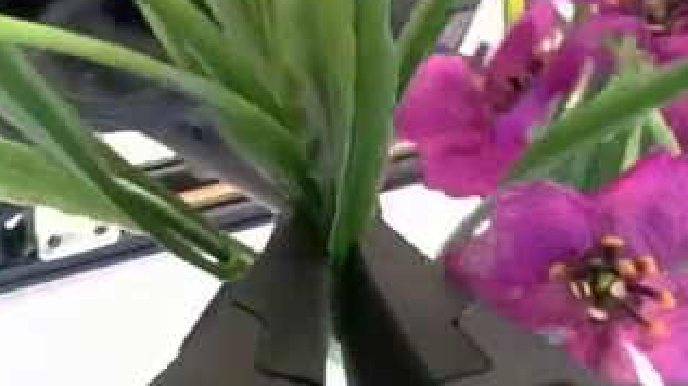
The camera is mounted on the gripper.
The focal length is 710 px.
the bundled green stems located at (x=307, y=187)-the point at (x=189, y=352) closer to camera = point at (x=189, y=352)
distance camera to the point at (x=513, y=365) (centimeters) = 6.6
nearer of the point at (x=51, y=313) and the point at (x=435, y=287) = point at (x=435, y=287)
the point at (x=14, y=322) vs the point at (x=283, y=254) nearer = point at (x=283, y=254)
